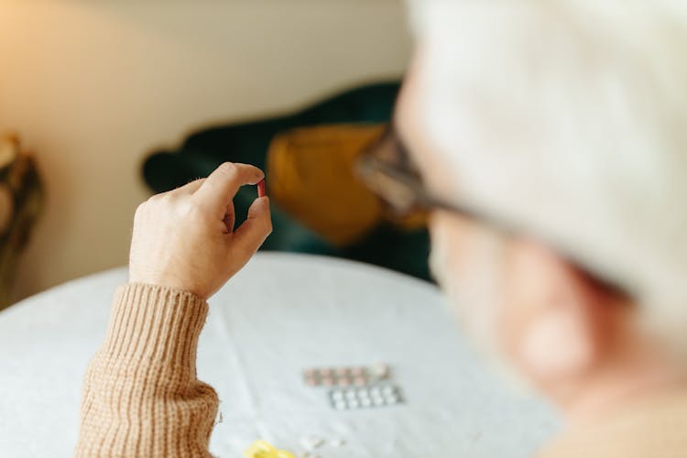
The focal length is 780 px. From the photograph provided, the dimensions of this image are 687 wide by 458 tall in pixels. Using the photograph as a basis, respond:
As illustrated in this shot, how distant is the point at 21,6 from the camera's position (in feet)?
7.25

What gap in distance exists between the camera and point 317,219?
245cm

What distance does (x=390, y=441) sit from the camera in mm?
1152

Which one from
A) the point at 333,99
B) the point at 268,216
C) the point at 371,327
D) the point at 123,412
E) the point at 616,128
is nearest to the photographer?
the point at 616,128

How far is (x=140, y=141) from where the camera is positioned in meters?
2.50

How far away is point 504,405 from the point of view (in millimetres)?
1268

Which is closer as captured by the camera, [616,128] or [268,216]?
[616,128]

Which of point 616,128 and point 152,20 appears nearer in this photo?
point 616,128

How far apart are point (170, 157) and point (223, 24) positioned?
50cm

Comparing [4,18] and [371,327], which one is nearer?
[371,327]

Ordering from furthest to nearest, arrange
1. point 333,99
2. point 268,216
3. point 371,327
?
point 333,99, point 371,327, point 268,216

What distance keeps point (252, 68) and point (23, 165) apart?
80cm

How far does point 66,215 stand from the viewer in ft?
8.16

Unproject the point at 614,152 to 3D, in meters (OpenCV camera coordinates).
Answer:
(0.17, -0.05, 0.49)

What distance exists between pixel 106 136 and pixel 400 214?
202 cm

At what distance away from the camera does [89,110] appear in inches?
94.3

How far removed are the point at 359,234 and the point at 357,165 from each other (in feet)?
6.24

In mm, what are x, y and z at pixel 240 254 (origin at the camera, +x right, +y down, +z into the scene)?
(-124, 30, 938)

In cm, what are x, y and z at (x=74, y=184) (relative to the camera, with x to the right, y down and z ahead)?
(-85, -14, 246)

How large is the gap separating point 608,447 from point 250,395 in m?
0.77

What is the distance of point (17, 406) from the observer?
1.14 meters

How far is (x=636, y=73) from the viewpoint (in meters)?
0.50

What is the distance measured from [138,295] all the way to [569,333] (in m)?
0.54
